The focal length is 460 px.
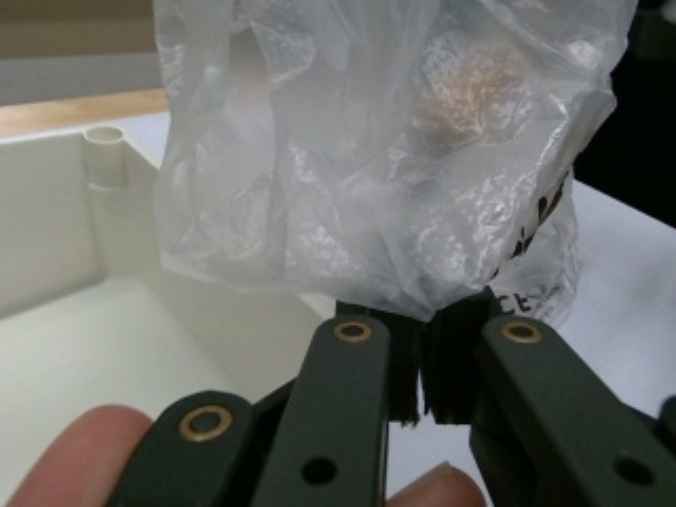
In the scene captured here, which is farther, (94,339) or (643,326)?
(643,326)

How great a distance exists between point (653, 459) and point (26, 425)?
0.220 m

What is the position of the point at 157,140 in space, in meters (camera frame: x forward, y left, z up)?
(0.383, 0.148, 0.093)

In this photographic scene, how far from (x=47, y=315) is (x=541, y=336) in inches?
9.42

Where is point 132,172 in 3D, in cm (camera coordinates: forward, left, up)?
(22.4, 9.8, 3.9)

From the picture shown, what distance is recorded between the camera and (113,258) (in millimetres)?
253

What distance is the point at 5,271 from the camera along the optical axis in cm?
22.3

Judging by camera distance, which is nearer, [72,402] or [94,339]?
[72,402]

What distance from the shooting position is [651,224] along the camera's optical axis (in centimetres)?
40.1

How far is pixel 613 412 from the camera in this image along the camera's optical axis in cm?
5.5

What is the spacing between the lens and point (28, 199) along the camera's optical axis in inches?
8.51

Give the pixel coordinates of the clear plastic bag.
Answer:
(389, 148)

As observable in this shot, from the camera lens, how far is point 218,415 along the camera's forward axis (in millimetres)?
63

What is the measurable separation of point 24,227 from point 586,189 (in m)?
0.446

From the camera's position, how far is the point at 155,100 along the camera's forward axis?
1.599 ft

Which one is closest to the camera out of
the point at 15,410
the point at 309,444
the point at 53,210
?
the point at 309,444

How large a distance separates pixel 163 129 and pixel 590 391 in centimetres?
40.4

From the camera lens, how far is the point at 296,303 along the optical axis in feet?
0.525
